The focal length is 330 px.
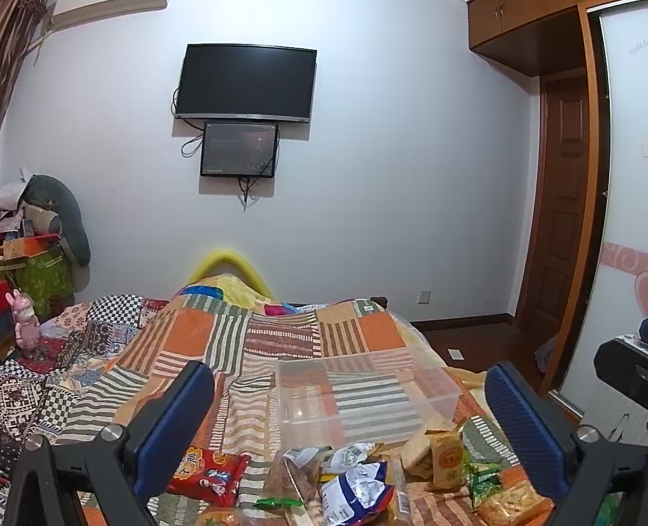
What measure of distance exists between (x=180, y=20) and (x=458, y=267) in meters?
2.393

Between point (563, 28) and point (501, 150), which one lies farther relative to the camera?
point (501, 150)

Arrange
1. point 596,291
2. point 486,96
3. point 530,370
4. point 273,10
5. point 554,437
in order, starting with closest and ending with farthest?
point 554,437 < point 596,291 < point 273,10 < point 530,370 < point 486,96

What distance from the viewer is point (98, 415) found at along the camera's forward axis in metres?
0.436

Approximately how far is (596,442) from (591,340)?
1.481 metres

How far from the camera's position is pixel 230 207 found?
1.697 meters

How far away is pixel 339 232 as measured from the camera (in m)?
1.865

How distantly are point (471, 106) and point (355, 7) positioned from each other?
1008 mm

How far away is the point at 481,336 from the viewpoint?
2083mm

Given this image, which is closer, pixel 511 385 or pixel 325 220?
pixel 511 385

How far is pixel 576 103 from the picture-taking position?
1.524 m

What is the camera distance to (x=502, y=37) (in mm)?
1438

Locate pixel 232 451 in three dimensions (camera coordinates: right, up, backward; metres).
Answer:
(-0.138, -0.271, -0.404)

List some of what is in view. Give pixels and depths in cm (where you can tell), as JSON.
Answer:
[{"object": "yellow carton", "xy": [446, 458], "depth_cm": 29.3}, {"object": "clear plastic bin", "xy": [366, 397]}, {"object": "green packet", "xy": [483, 482], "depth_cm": 27.6}, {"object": "striped patchwork bedspread", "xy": [297, 342], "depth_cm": 83.1}, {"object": "red packet", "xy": [207, 474], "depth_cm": 32.9}]

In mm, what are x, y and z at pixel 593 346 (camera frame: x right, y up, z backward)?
(1148, -358, -1014)

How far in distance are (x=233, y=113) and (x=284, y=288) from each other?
3.298ft

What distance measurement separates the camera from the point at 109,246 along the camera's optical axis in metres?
1.568

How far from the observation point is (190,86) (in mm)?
1421
